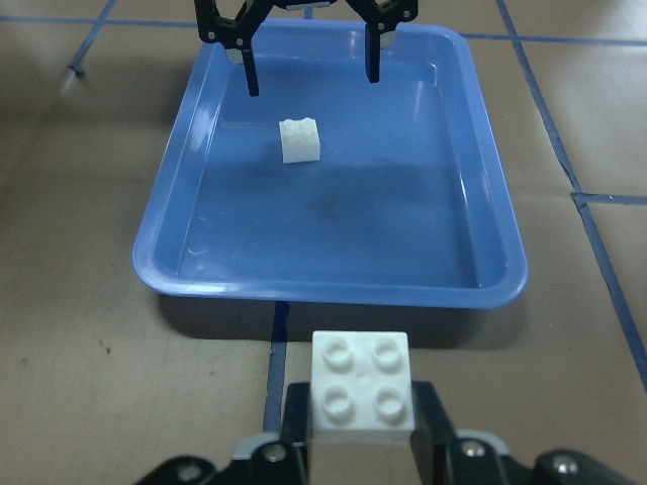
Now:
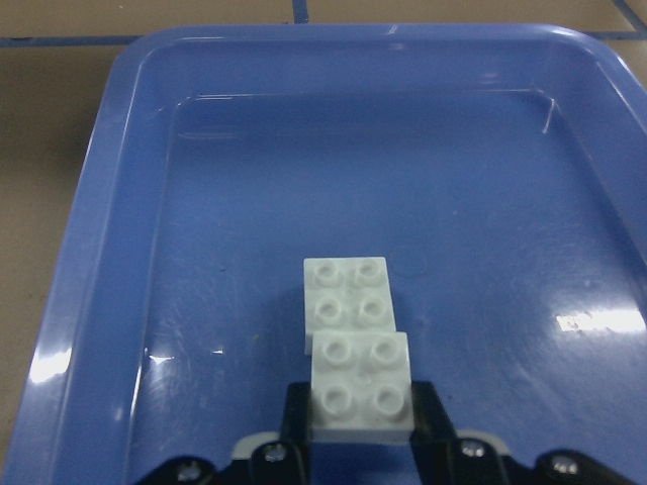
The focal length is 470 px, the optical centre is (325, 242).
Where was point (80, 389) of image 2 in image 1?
[188, 145]
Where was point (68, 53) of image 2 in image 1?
[180, 30]
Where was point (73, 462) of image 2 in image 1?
[184, 165]
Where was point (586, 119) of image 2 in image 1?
[447, 76]
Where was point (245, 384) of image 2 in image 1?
[251, 164]
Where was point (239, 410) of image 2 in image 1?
[247, 171]
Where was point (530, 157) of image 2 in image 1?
[412, 93]
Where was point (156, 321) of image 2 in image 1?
[216, 141]
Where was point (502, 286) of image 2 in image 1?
[376, 142]
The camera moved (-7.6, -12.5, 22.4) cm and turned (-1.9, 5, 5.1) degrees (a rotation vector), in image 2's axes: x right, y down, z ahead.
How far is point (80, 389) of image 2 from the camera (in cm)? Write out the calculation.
Match in image 1: (188, 145)
Lens distortion: small
With the camera's turn undone = (188, 145) rotated by (1.9, -5, -5.1) degrees = (132, 140)
Disparity in y = 140 − 389 = -249 px
Pixels from centre = 140 − 242 = -102 px
Depth = (focal length × move down − pixels from centre × move ahead) / disparity = (470 × (-12.5) − (-102) × 22.4) / (-249) = (-5875 − (-2284.8)) / (-249) = -3590.2 / (-249) = 14.4 cm
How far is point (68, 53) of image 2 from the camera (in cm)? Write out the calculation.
Match in image 1: (180, 30)
Lens distortion: small
With the camera's turn undone = (180, 30) rotated by (1.9, -5, -5.1) degrees = (111, 20)
Disparity in x = 111 − 68 = 43 px
Pixels from centre = 111 − 325 = -214 px
Depth = (focal length × move right − pixels from centre × move ahead) / disparity = (470 × (-7.6) − (-214) × 22.4) / 43 = (-3572 − (-4793.6)) / 43 = 1221.6 / 43 = 28.4 cm
